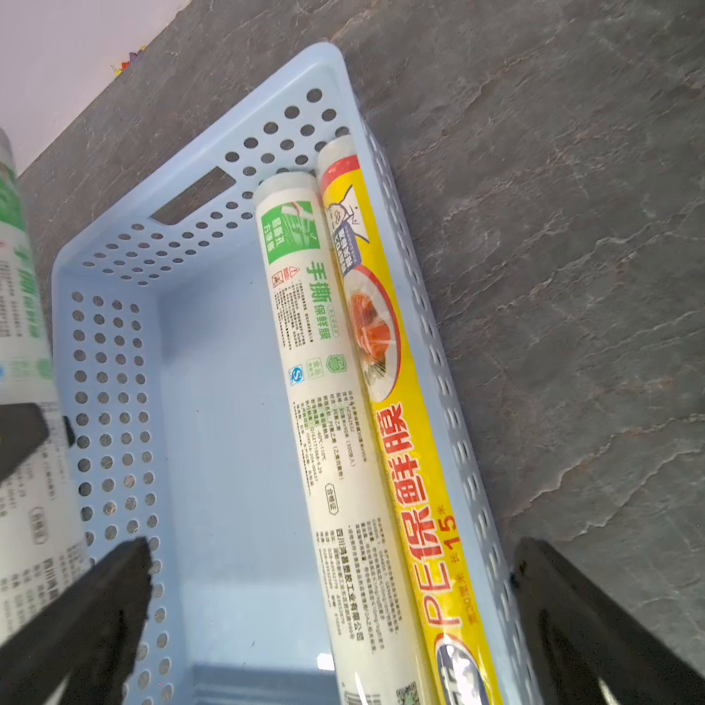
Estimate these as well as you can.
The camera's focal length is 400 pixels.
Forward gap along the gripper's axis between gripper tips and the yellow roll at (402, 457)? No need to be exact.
About 8 cm, forward only.

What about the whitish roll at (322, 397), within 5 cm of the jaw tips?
no

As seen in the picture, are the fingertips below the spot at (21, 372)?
Yes.

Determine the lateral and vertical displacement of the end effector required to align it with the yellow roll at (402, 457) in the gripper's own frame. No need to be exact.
Move 4 cm right and 4 cm down.

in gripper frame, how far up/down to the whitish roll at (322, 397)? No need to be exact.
It's 3 cm down.

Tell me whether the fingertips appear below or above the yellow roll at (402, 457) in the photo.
In the photo, the fingertips are below the yellow roll at (402, 457).

